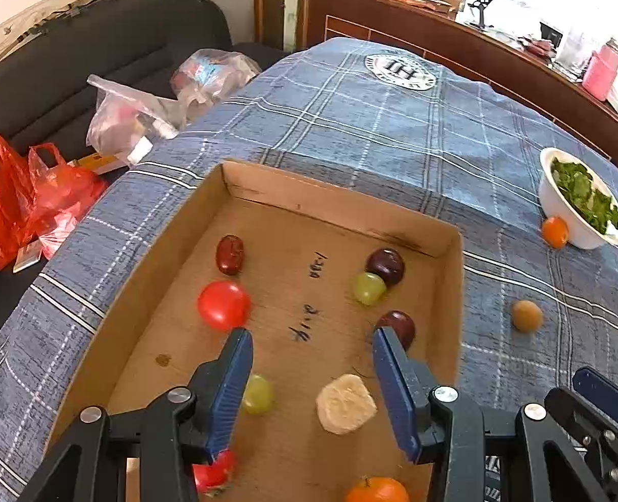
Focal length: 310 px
Q1. From where the camera is, is point (273,378) the more distant one compared to point (533,207)?
A1. no

Q2. I want to know how far point (529,307) is from the camera. Tell me briefly.
A2. It's about 205 mm away.

Q3. What's the depth of point (250,357) in this frame? Tell me briefly.
A3. Estimated at 110 mm.

Q4. From the camera, how far is point (276,243)? Tell me briefly.
A4. Around 245 mm.

Q5. I want to know how far point (333,213) is from the camera. Tell me briefly.
A5. About 253 mm.

Q6. What's the range from the camera to point (415,436)? Tell me briefly.
A6. I'd estimate 66 mm.

Q7. I'd like to know the distance between point (533,207) and point (333,213). Tell me briefly.
A7. Looks like 254 mm.

